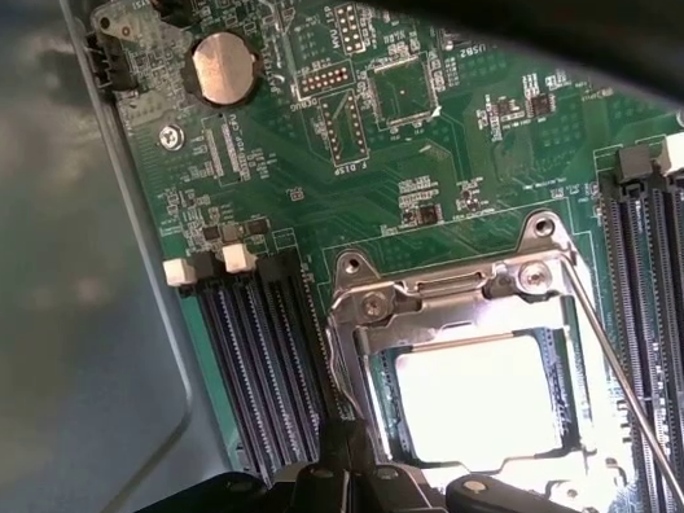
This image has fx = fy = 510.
With the gripper opened to 17 millimeters, will the cpu @ (482, 400) fit between the fingers?

No

At what distance from the camera does the metal load plate @ (450, 299) appear, in millimetres? Reply in plain English.

About 149 millimeters from the camera.

